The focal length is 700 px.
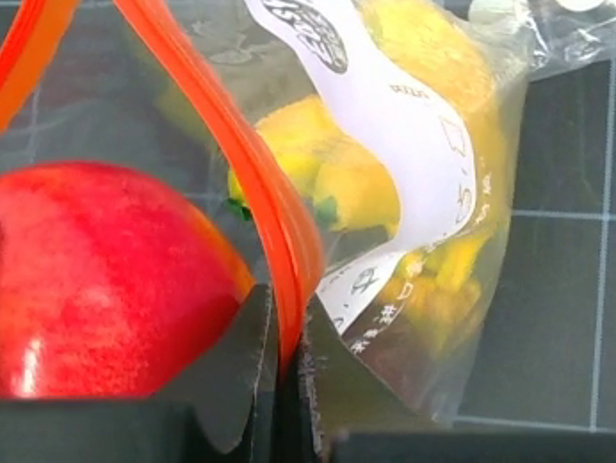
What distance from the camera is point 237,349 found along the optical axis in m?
0.107

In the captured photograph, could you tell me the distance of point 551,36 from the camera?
343mm

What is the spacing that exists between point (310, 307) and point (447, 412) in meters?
0.247

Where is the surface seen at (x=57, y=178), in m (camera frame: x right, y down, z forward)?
(-0.051, -0.011, 0.142)

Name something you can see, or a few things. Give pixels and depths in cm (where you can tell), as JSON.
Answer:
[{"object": "orange-red zipper", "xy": [18, 59], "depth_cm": 14.0}, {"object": "zip-top bag", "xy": [435, 132]}]

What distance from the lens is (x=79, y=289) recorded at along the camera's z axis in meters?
0.125

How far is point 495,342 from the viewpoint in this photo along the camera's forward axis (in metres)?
0.363

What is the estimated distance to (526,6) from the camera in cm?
34.4

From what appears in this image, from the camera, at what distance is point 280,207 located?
0.119 m

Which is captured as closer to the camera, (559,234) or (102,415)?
(102,415)

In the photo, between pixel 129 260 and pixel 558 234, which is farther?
pixel 558 234

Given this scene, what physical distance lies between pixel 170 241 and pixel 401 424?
0.070 m

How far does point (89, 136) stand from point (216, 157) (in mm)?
77

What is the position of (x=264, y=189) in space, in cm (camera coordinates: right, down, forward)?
(-0.8, -0.7, 11.9)

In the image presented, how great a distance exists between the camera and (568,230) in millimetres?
358

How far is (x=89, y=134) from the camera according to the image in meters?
0.397

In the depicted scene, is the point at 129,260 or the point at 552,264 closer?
the point at 129,260
